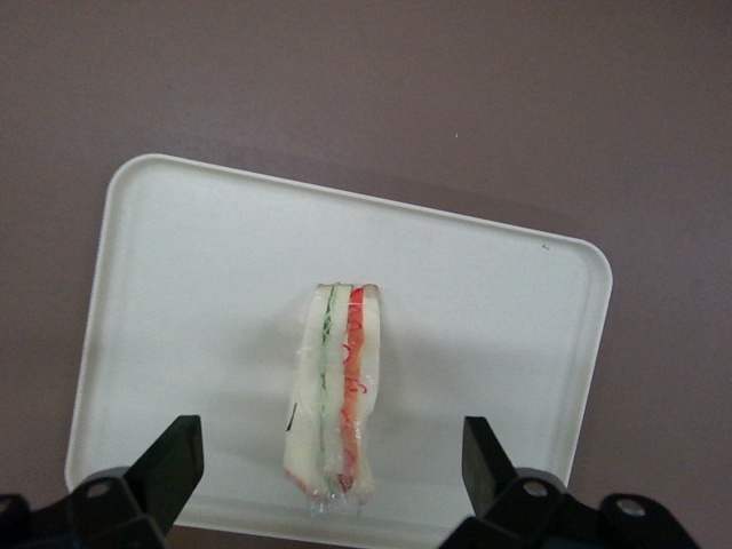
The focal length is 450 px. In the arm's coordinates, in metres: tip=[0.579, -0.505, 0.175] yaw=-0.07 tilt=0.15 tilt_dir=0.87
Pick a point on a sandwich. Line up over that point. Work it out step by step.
Sandwich: pixel (334, 395)
Where the gripper would land: (332, 347)
Gap right in the picture ≈ 0.001 m
Gap up in the picture ≈ -0.032 m
Picture right, in the arm's axes = (cos(yaw), sin(yaw)) = (cos(-0.07), sin(-0.07)) = (0.998, -0.070)
Picture up, in the arm's axes = (-sin(yaw), cos(yaw)) = (0.070, 0.998)
Move = gap right * picture right + gap up * picture up = 0.001 * (0.998, -0.070) + (-0.032) * (0.070, 0.998) = (-0.001, -0.032) m
Goal = tip + move = (0.579, -0.505) + (-0.001, -0.032) = (0.578, -0.537) m
Length of the move = sqrt((-0.001)^2 + (-0.032)^2) = 0.032 m
Lined up before moving (within 0.02 m)? 0.032 >= 0.02, so no
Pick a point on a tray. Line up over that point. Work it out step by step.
Tray: pixel (183, 296)
Where the gripper would land: (332, 347)
Gap right in the picture ≈ -0.107 m
Gap up in the picture ≈ 0.035 m
Picture right, in the arm's axes = (cos(yaw), sin(yaw)) = (cos(-0.07), sin(-0.07)) = (0.998, -0.070)
Picture up, in the arm's axes = (-sin(yaw), cos(yaw)) = (0.070, 0.998)
Move = gap right * picture right + gap up * picture up = -0.107 * (0.998, -0.070) + 0.035 * (0.070, 0.998) = (-0.104, 0.042) m
Goal = tip + move = (0.579, -0.505) + (-0.104, 0.042) = (0.475, -0.463) m
Length of the move = sqrt((-0.104)^2 + 0.042^2) = 0.112 m
Lined up before moving (within 0.02 m)? 0.112 >= 0.02, so no
